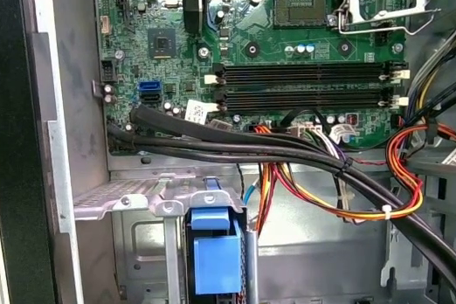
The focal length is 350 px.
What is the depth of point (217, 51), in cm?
27.3
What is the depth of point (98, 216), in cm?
14.8
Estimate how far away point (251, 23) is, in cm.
27.0
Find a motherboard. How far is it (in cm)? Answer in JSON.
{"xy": [252, 53], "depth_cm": 27.3}
